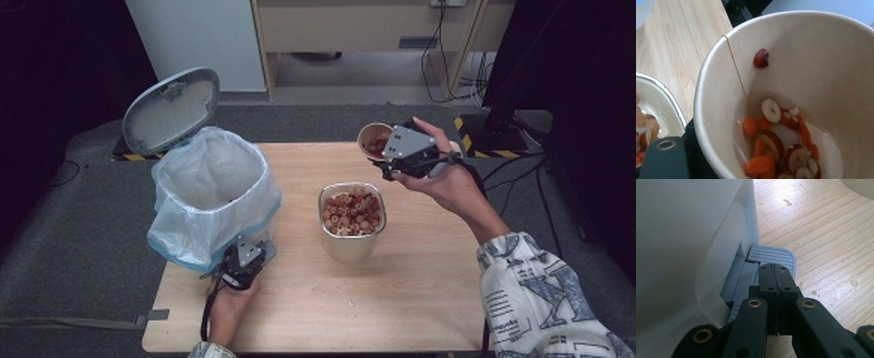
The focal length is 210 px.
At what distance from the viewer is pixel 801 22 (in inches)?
3.84

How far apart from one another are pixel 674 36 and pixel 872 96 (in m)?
0.439

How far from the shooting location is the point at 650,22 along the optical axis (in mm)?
431

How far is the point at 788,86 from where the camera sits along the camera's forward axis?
0.136m

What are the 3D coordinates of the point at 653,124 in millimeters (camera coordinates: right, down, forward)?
(-100, 35, 214)

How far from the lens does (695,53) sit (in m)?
0.461

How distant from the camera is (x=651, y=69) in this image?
1.247 feet

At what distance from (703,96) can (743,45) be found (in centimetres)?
3.3

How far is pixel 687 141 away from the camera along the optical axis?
0.076 metres

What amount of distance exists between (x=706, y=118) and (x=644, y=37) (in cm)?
39.5

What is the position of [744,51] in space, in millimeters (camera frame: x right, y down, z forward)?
(-5, -18, 98)

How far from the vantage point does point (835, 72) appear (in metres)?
0.111

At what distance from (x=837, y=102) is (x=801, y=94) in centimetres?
2.7

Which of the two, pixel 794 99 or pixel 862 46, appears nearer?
pixel 862 46

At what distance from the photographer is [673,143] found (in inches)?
2.82

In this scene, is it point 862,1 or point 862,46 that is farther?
point 862,1

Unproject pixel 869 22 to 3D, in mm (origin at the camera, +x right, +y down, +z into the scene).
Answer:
(743, -432, 1246)

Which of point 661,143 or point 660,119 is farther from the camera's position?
point 660,119

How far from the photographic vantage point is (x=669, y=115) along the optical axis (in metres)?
0.229

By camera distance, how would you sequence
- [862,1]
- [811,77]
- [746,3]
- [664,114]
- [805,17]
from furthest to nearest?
1. [746,3]
2. [862,1]
3. [664,114]
4. [811,77]
5. [805,17]

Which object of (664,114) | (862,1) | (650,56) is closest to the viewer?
(664,114)

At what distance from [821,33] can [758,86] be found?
49mm

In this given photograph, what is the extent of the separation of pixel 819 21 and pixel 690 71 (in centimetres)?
36.9
